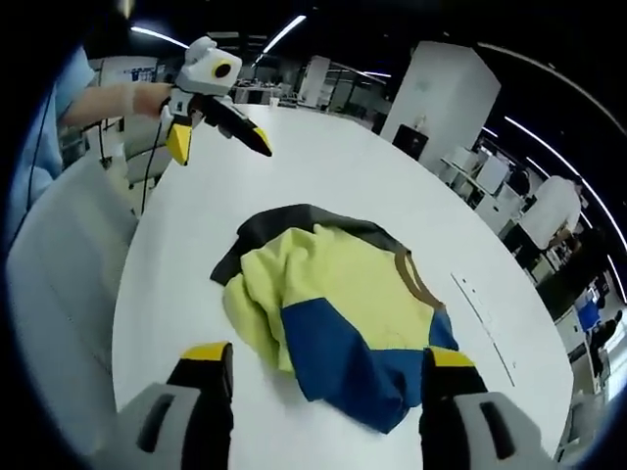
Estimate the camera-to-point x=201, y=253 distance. 242 mm
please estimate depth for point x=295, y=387 167 mm
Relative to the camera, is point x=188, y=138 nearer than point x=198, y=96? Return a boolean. True
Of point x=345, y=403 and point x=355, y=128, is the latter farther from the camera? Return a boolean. True
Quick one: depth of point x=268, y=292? 199 mm
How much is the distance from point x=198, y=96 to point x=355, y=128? 1315 mm
